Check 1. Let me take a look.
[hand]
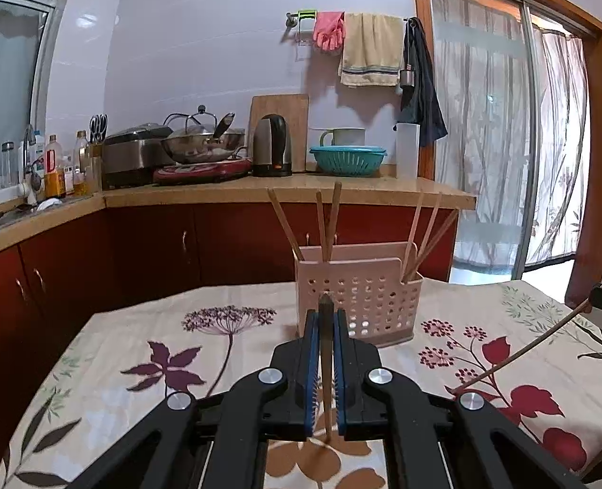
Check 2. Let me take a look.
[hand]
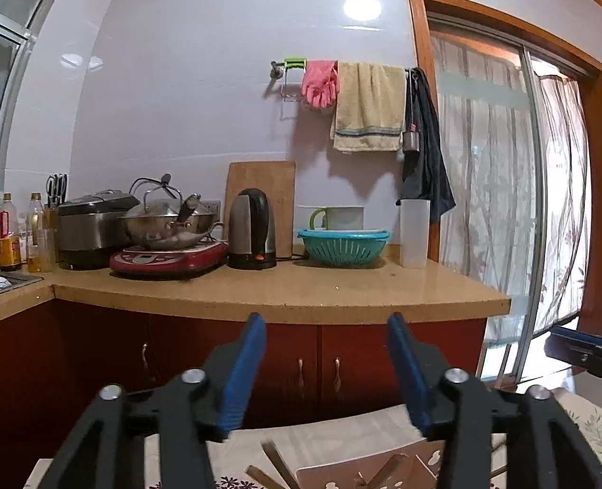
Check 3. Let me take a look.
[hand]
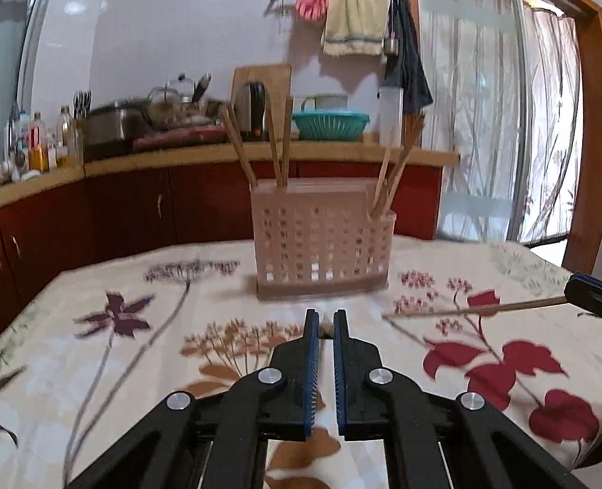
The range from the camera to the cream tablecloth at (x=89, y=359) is 243 mm.
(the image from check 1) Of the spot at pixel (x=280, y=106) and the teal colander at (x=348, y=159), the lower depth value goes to the teal colander at (x=348, y=159).
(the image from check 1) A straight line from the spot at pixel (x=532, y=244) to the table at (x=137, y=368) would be 2022 mm long.
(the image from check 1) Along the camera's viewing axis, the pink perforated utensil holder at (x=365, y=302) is 379 mm out.
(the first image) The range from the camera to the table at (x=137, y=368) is 348 mm.
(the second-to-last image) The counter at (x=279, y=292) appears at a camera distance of 596 mm.
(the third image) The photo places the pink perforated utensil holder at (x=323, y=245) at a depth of 352 mm.
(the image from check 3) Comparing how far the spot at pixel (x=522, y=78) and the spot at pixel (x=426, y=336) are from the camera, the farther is the spot at pixel (x=522, y=78).
